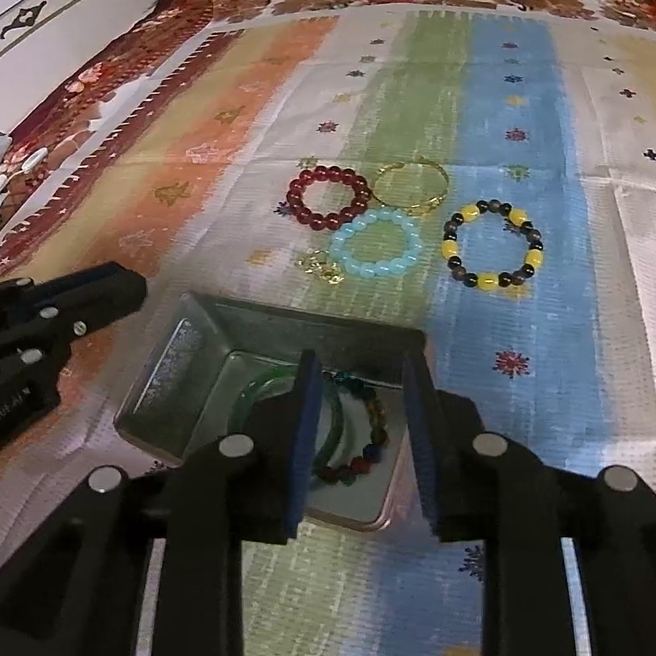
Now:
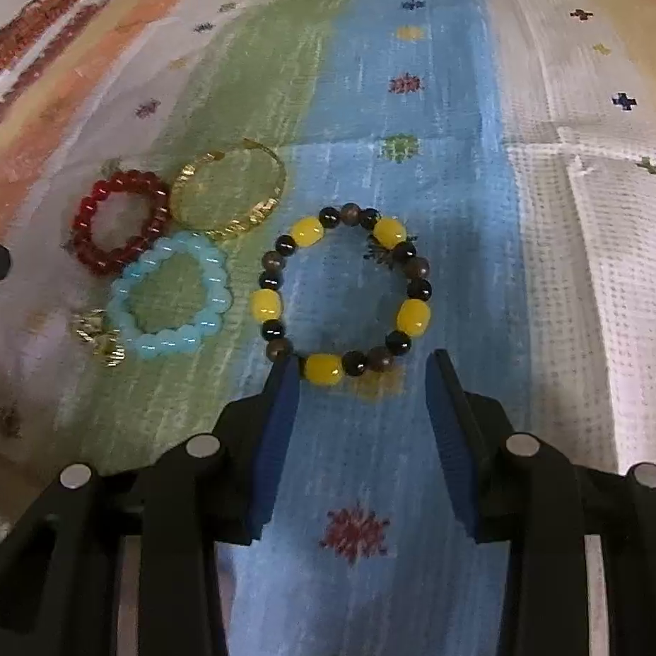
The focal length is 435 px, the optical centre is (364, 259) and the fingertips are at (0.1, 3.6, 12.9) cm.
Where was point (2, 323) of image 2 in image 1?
[221, 258]
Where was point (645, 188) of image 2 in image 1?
out of view
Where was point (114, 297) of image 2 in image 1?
[334, 242]
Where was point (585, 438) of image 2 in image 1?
[627, 319]
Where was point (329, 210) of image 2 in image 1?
[482, 202]
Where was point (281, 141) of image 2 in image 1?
[442, 162]
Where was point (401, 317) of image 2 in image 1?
[529, 257]
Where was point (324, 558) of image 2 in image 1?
[496, 377]
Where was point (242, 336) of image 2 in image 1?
[432, 266]
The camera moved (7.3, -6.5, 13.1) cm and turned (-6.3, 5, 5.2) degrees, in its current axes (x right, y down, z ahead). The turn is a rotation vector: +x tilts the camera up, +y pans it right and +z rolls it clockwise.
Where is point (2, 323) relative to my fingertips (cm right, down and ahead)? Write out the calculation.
Same point in image 1: (221, 258)
Lens distortion: too large to triangulate
Depth by eye ~ 19.4 cm
Right of the camera ~ -22.1 cm
Down from the camera ~ 3.9 cm
Offset = (right, down, depth) - fingertips = (-22.1, 3.9, 19.4) - (0.1, 3.6, 12.9) = (-22.2, 0.3, 6.5) cm
Between the fingers? no
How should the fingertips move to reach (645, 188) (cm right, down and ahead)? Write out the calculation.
Same point in image 1: out of view, so can't triangulate
Depth by eye ~ 18.9 cm
Right of the camera ~ 14.5 cm
Down from the camera ~ -3.7 cm
Offset = (right, down, depth) - fingertips = (14.5, -3.7, 18.9) - (0.1, 3.6, 12.9) = (14.4, -7.3, 6.0) cm
Between the fingers? no
